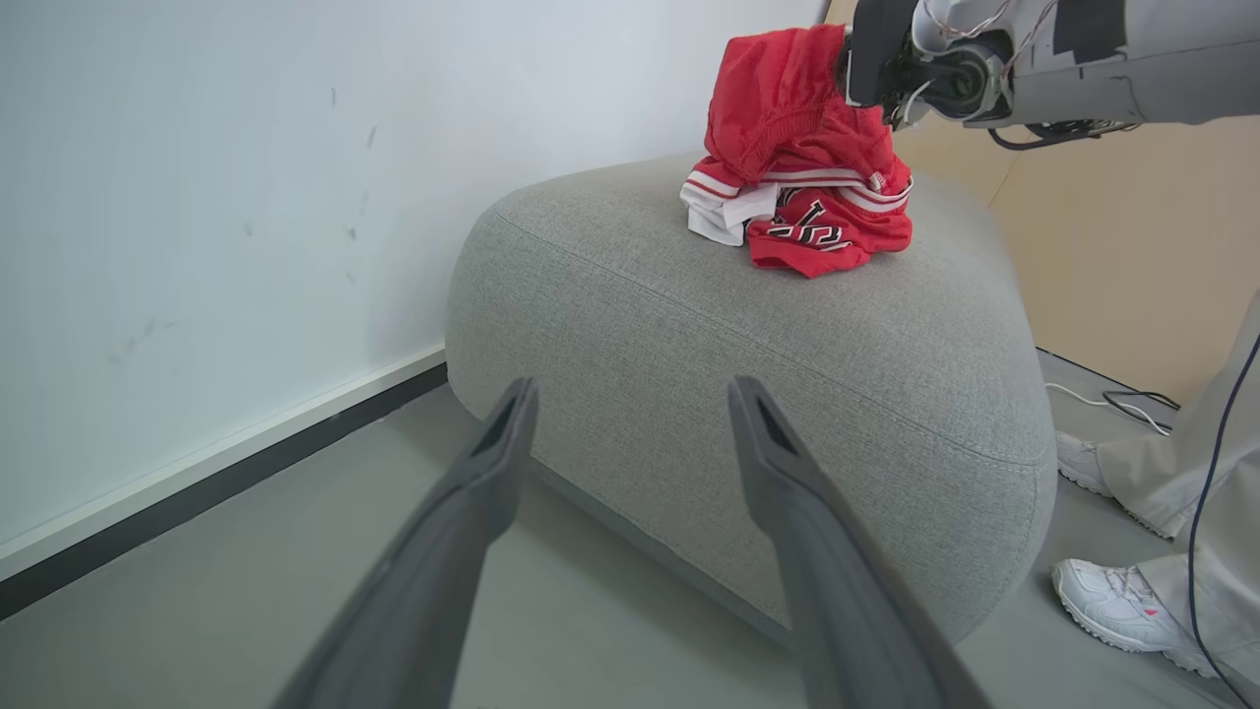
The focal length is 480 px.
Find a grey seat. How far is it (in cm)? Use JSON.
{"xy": [787, 346], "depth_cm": 35.1}
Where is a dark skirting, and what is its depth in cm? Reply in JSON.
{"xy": [198, 491], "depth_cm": 44.9}
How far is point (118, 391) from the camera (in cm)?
36.1
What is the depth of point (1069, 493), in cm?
82.2
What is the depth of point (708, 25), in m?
0.808
